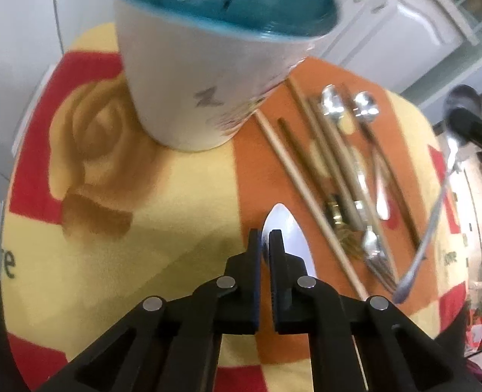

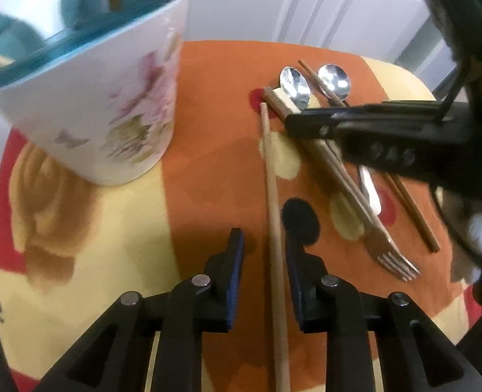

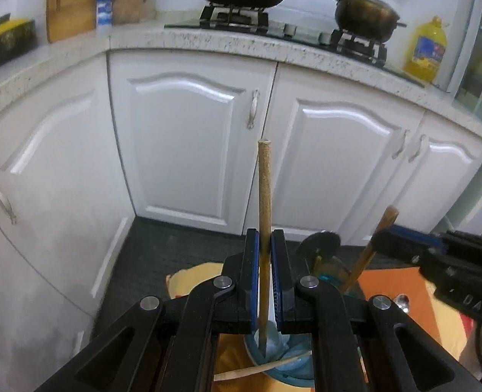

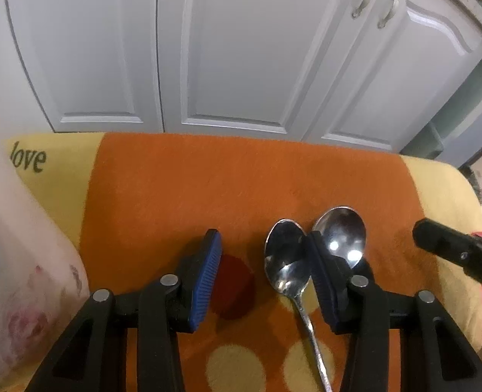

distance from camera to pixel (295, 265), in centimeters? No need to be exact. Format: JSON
{"answer_cm": 12}
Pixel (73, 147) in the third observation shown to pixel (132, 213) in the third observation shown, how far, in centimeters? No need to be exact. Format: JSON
{"answer_cm": 48}
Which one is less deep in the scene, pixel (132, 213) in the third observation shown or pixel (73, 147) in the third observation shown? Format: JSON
{"answer": "pixel (73, 147) in the third observation shown"}
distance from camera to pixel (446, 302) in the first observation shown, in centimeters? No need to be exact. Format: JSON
{"answer_cm": 21}
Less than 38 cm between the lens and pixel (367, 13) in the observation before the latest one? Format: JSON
{"answer": false}
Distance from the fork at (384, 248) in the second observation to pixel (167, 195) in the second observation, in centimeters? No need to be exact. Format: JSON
{"answer_cm": 16}
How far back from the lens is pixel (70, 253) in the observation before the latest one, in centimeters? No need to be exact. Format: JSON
{"answer_cm": 48}
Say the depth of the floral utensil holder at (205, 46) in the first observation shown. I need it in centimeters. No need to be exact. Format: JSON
{"answer_cm": 7}
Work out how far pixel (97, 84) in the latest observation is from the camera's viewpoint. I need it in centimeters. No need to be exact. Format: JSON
{"answer_cm": 50}
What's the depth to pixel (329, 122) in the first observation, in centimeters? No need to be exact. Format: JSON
{"answer_cm": 22}
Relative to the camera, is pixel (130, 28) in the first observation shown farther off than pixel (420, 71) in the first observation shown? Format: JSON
{"answer": false}
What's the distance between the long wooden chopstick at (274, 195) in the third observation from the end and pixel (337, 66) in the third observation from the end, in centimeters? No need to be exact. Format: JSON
{"answer_cm": 16}
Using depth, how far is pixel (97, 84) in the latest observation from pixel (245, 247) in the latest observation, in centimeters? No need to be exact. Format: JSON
{"answer_cm": 63}
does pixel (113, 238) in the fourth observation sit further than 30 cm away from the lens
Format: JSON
{"answer": false}
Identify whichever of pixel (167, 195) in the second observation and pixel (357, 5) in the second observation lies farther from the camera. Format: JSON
{"answer": "pixel (357, 5) in the second observation"}
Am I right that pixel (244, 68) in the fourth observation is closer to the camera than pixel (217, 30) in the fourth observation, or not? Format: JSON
{"answer": false}
